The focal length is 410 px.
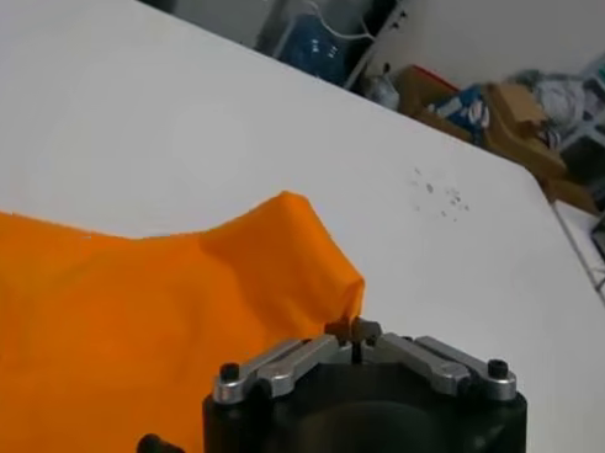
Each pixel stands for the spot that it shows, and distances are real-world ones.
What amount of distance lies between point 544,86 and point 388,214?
2.10 m

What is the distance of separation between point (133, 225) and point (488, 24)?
6.840 ft

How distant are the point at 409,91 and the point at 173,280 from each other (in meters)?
1.92

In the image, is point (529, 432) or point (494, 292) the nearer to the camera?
point (529, 432)

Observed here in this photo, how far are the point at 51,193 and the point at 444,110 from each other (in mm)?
2008

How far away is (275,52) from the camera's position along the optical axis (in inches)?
63.85

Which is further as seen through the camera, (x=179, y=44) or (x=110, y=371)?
(x=179, y=44)

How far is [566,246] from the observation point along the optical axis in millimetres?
672

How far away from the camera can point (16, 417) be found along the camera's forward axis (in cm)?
24.3

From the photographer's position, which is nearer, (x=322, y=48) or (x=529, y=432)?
(x=529, y=432)

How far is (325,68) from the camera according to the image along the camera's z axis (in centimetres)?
163.7

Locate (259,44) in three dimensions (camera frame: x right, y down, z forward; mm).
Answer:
(-167, -711, 1612)

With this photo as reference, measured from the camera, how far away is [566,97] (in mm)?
2047

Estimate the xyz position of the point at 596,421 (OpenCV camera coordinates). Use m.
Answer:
(0.346, 0.229, 0.449)

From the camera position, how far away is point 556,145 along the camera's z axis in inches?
86.31

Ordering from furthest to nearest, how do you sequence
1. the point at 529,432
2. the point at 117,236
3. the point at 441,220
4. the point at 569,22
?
the point at 569,22, the point at 441,220, the point at 529,432, the point at 117,236

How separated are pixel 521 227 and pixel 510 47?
5.770ft

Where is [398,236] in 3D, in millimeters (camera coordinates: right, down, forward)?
(110, 12, 460)

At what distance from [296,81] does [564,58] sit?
215.7 centimetres

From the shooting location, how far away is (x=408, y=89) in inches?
77.59

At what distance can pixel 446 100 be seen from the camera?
2062mm

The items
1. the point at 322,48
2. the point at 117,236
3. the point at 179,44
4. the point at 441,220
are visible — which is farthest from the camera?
the point at 322,48

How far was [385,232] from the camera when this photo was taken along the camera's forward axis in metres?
0.45
